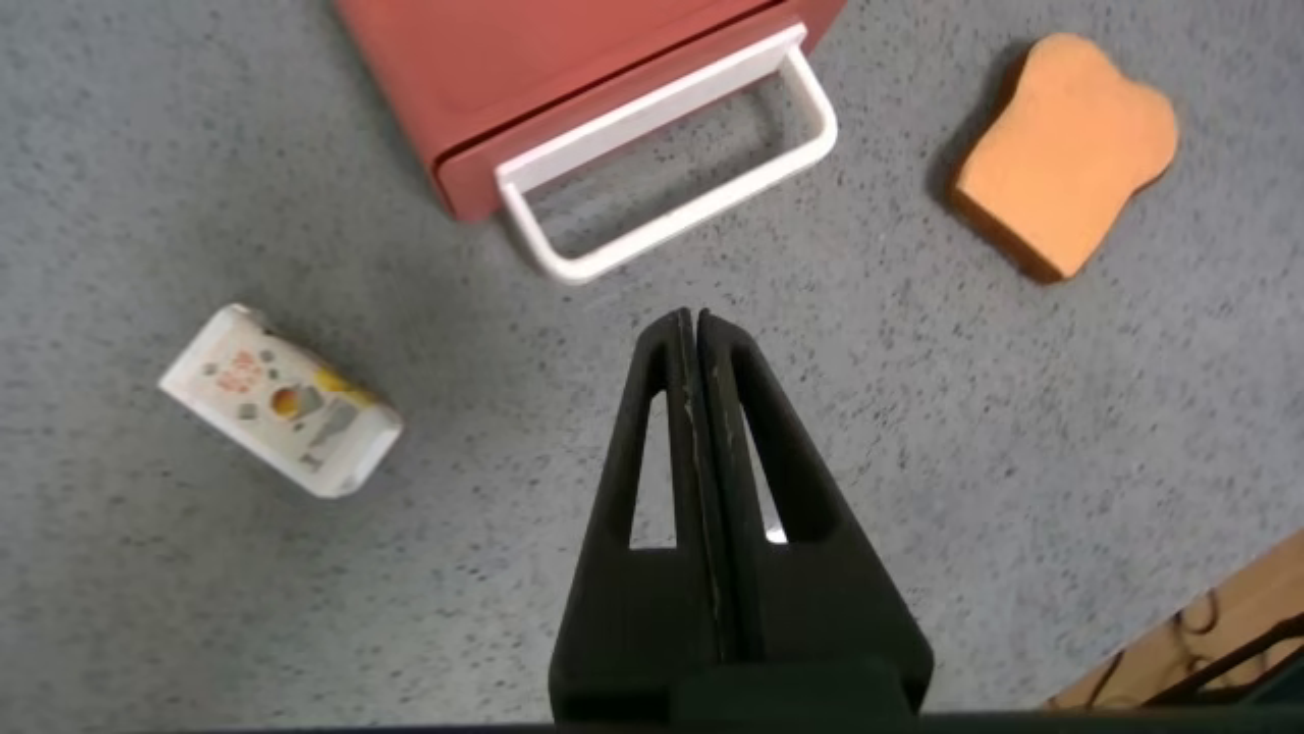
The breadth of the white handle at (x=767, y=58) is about 56 mm.
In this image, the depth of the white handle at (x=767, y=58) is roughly 289 mm.
